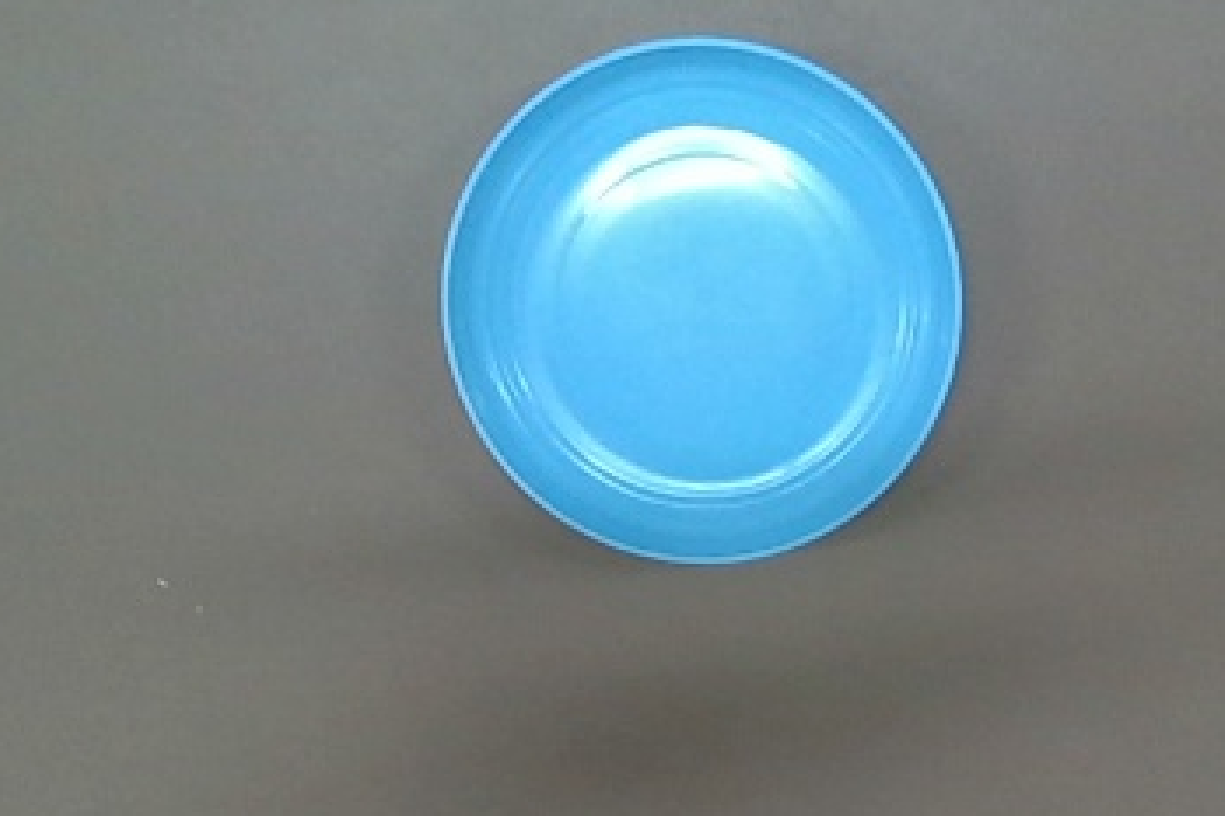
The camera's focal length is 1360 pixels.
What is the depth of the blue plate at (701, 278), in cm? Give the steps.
Real size ≈ 19.7 cm
Opposite edges: (703, 40), (703, 562)
Size in pixels = 562 - 40 = 522 px
Distance from the camera = focal length * real size / size in pixels = 1360 * 19.7 / 522 = 51.3 cm
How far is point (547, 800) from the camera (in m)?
0.591
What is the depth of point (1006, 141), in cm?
52.7
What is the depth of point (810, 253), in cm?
52.9
